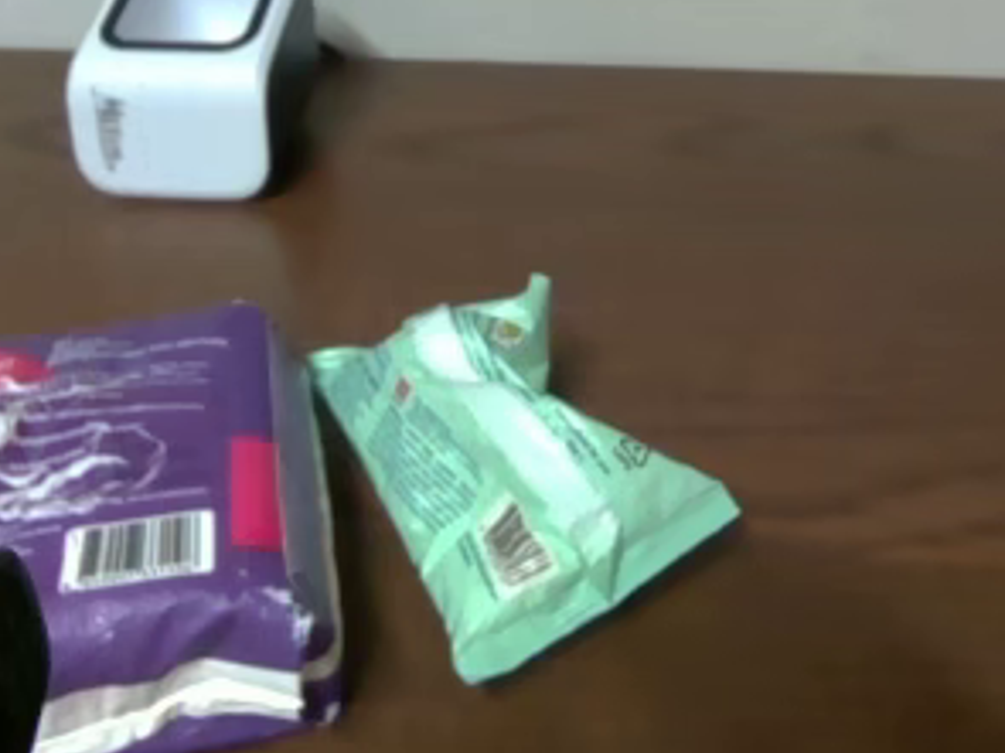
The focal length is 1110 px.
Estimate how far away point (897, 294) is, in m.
0.42
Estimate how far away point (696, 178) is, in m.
0.50
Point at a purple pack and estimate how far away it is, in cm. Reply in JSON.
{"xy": [103, 448], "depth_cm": 26.7}
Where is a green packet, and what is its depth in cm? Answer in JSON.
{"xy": [543, 512], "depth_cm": 28.5}
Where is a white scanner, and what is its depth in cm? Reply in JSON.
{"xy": [195, 63], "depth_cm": 46.1}
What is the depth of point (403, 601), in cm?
29.9
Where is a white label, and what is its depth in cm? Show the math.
Pixel: (158, 546)
Opposite edges: (65, 561), (214, 540)
Span in pixels = √((214 − 65)² + (561 − 540)²) = 150 px
Physical span ≈ 3.2 cm
Distance from the camera = focal length × physical span ÷ span in pixels = 1110 × 3.2 ÷ 150 = 23.7 cm
